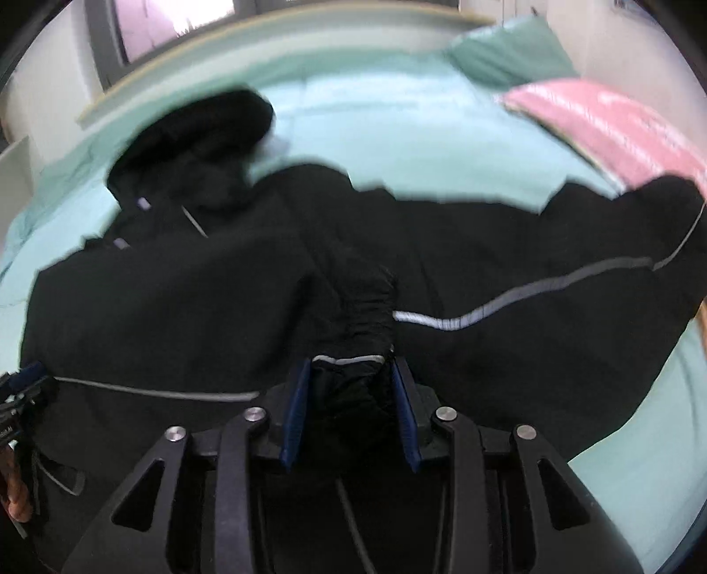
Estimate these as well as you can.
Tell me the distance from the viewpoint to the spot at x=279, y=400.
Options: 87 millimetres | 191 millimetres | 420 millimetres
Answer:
87 millimetres
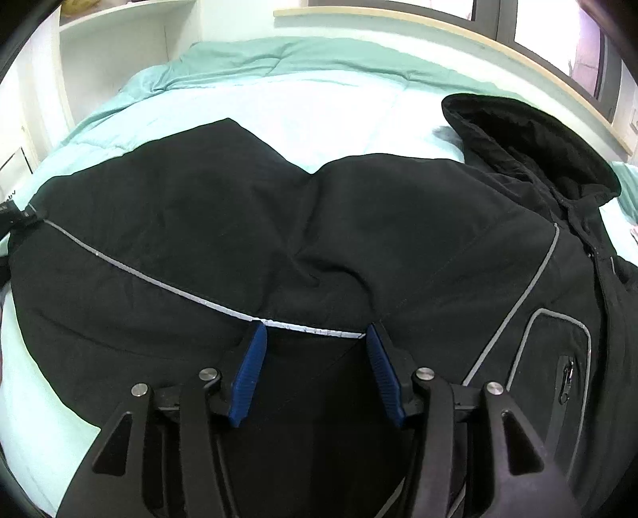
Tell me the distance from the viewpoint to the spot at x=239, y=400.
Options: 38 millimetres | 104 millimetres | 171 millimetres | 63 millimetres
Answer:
63 millimetres
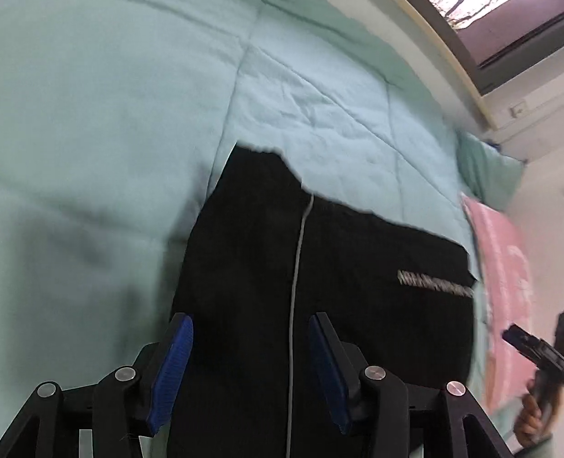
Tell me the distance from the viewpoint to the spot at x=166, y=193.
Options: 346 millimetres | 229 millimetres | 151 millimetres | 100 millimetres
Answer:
229 millimetres
